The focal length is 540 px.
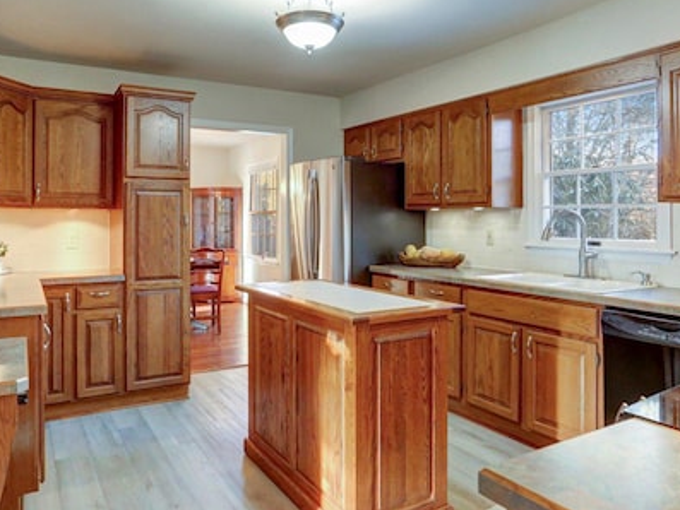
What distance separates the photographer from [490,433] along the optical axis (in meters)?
3.35

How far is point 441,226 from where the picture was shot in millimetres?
4508

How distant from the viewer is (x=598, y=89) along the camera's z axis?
3.13 m

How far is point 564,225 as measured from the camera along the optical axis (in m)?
3.67

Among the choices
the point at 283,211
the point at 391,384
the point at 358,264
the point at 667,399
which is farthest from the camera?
the point at 283,211

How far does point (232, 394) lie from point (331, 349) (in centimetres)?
209

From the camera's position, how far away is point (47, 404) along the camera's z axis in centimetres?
350

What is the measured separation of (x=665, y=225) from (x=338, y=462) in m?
2.20

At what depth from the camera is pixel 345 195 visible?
13.8 feet

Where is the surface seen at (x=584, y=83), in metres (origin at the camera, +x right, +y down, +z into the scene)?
(1.44, -1.02, 3.19)

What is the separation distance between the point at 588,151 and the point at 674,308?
1.35m

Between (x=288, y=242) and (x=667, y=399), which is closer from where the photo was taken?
(x=667, y=399)

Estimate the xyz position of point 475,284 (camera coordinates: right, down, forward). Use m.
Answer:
(0.84, 0.18, 3.41)

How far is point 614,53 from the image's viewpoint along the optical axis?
2988mm

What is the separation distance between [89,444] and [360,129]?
134 inches

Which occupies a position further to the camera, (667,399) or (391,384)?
(391,384)

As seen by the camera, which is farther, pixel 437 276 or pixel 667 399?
pixel 437 276

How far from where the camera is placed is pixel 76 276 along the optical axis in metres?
3.58

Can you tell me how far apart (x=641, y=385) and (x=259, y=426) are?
190 cm

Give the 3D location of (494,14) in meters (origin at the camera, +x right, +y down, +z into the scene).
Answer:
(0.91, -1.43, 3.15)

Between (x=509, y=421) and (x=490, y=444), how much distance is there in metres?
0.19

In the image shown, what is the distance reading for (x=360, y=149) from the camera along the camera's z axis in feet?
16.5

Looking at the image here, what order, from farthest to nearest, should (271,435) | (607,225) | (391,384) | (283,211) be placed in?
(283,211), (607,225), (271,435), (391,384)
